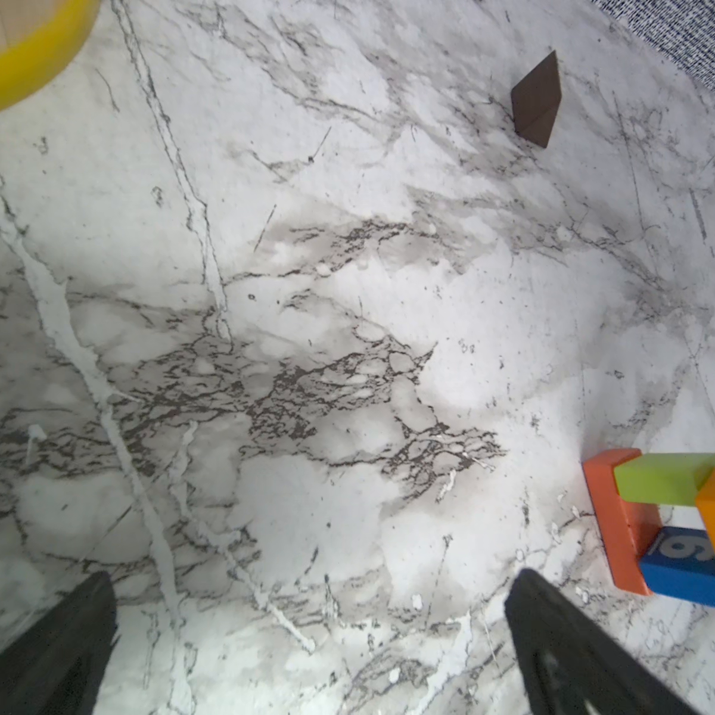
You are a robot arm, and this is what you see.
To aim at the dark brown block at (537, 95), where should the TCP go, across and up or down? Right: 0.132 metres / up: 0.115 metres.
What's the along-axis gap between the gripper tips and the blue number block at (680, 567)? 0.056 metres.
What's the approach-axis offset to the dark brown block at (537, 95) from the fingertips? 0.202 metres.
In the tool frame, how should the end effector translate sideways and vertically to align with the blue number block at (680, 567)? Right: 0.165 metres / down: 0.064 metres.
